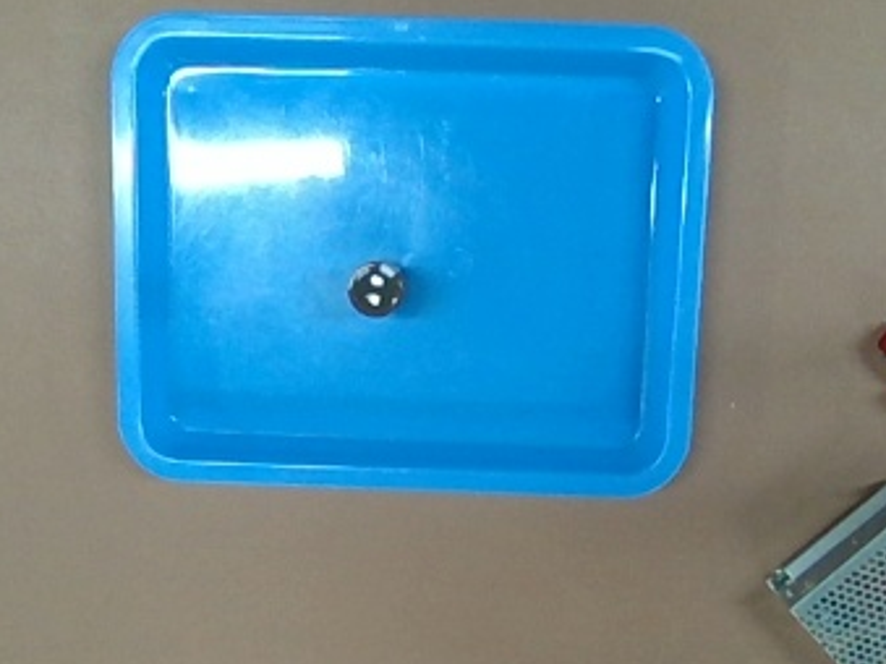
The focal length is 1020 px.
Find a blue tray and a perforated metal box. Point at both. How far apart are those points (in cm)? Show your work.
Blue tray: pixel (409, 241), depth ≈ 59.9 cm
Perforated metal box: pixel (884, 589), depth ≈ 59.4 cm
Difference in the image plane ≈ 34.7 cm
Depth difference = 59.9 - 59.4 = 0.5 cm
Distance = √(difference in the image plane² + depth difference²) = √(34.7² + 0.5²) = 34.7 cm
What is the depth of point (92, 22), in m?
0.581
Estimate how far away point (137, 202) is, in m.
0.575
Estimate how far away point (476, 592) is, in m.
0.636
